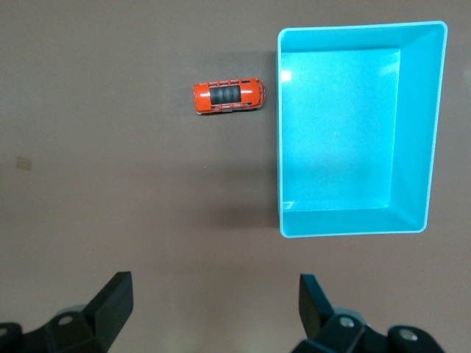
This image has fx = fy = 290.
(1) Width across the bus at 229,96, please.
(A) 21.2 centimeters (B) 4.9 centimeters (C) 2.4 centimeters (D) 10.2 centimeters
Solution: (B) 4.9 centimeters
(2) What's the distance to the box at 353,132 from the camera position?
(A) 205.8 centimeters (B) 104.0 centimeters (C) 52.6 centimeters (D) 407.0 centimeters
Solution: (C) 52.6 centimeters
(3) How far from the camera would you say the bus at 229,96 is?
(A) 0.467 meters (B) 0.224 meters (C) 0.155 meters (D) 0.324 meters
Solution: (A) 0.467 meters
